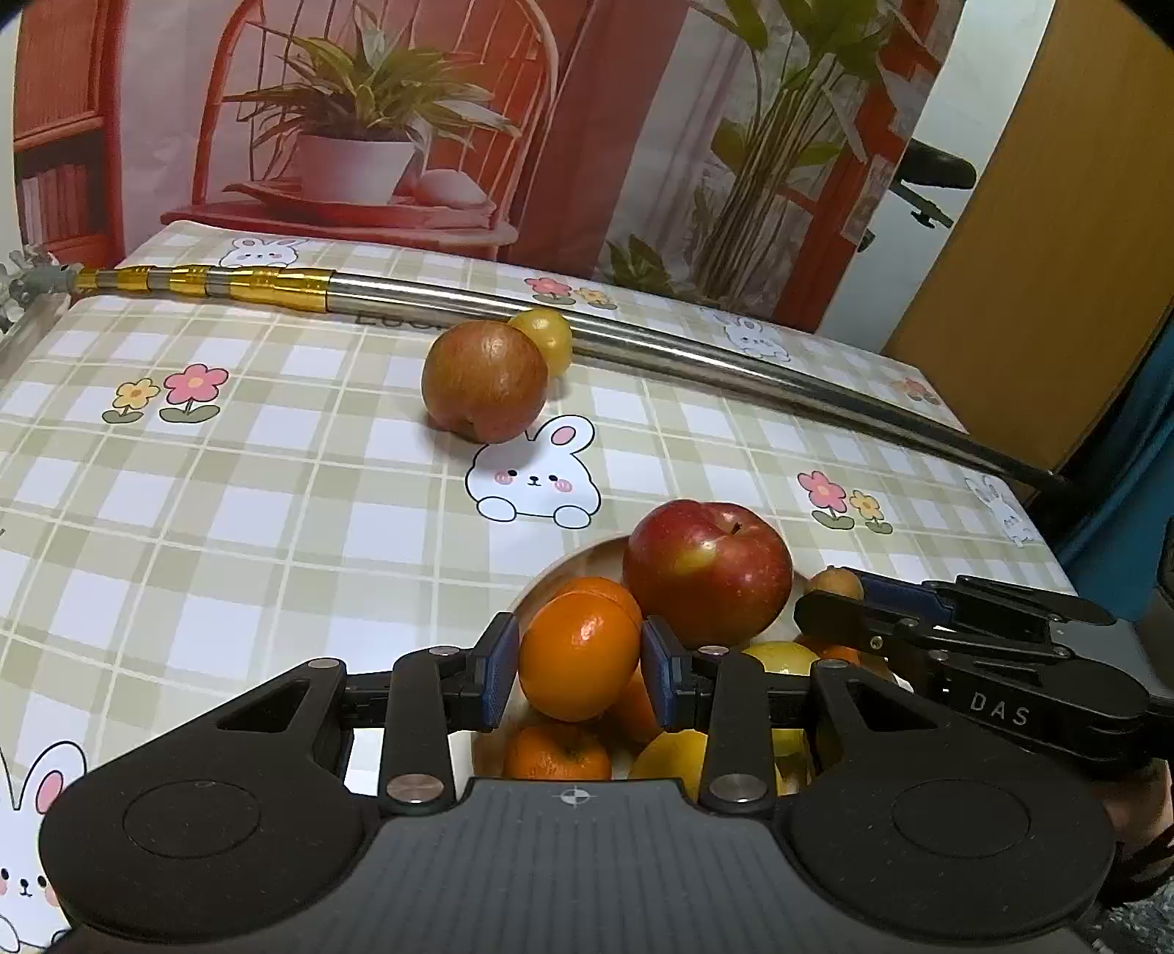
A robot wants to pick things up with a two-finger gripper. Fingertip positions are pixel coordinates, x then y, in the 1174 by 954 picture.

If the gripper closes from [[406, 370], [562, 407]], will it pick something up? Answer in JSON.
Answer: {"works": true}

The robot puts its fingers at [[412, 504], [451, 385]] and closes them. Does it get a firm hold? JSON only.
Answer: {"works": false, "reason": "finger_hits_object"}

